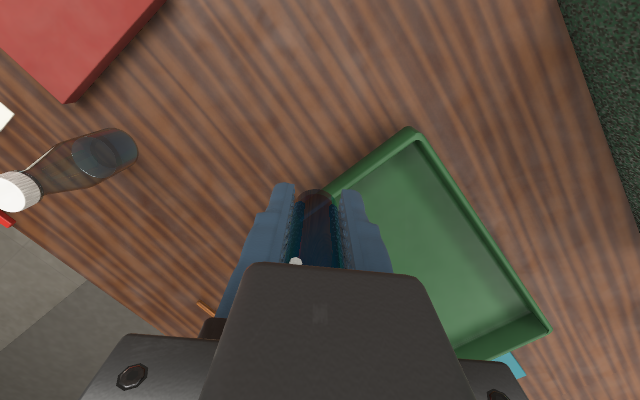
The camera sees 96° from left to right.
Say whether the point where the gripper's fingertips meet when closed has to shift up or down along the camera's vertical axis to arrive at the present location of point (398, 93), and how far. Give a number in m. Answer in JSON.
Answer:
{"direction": "up", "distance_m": 0.134}

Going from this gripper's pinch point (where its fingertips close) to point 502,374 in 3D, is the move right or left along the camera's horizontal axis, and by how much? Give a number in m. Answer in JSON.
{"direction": "right", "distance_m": 0.039}

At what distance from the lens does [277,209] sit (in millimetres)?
133

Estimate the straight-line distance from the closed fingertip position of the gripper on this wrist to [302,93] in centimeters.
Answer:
24.1

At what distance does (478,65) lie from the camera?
35.3 cm

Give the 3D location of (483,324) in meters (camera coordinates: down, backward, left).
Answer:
(0.226, -0.527, -0.296)

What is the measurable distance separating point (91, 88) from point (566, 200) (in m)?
0.671

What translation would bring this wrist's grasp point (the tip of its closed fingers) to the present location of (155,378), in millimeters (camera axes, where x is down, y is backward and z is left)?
(32, 117, 27)

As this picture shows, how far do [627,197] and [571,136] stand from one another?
0.468 ft

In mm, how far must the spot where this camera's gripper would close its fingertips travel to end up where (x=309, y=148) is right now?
240

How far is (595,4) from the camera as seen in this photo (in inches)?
11.28

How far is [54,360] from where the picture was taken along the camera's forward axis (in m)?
1.695

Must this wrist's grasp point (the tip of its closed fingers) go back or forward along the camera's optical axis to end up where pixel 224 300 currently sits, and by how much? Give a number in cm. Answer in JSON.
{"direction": "back", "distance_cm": 8.7}

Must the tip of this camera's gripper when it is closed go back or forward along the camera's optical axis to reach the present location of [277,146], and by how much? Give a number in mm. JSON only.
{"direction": "forward", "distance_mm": 228}

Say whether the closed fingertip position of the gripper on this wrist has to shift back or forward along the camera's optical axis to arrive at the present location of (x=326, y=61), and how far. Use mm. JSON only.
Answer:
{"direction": "forward", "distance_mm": 183}

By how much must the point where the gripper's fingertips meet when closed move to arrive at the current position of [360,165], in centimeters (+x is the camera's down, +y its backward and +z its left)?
(-4.5, -21.4, -5.5)

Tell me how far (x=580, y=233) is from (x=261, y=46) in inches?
21.33

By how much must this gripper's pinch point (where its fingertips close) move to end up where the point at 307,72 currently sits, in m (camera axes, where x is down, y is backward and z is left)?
(-0.156, -0.189, 0.014)

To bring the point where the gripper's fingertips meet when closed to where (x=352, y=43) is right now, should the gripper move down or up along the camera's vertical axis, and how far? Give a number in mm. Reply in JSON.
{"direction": "up", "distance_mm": 185}

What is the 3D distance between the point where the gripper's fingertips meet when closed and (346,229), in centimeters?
4.1
